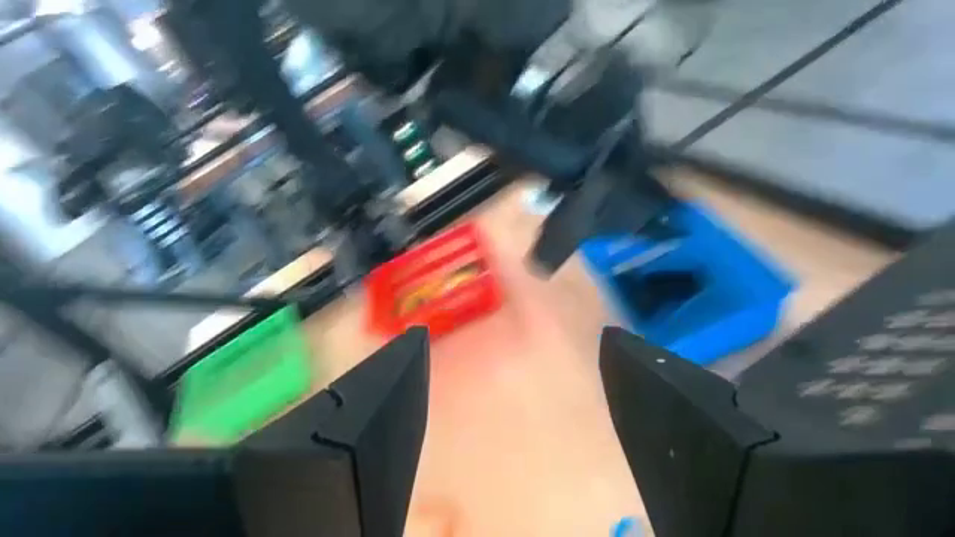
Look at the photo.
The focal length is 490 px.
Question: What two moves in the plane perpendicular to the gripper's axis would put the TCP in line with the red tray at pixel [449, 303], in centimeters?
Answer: 3.9 to the left, then 16.3 down

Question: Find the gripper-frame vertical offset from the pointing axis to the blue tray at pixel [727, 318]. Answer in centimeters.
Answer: 10.0 down

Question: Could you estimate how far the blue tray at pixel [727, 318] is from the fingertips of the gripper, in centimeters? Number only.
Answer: 28.8

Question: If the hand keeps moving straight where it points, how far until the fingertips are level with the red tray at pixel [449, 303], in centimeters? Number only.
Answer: 37.0

